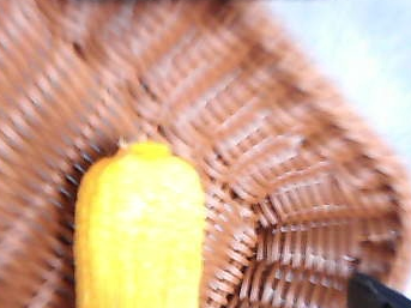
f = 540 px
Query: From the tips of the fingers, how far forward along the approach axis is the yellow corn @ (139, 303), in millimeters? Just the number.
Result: 51
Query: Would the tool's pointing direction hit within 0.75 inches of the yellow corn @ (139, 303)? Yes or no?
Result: No
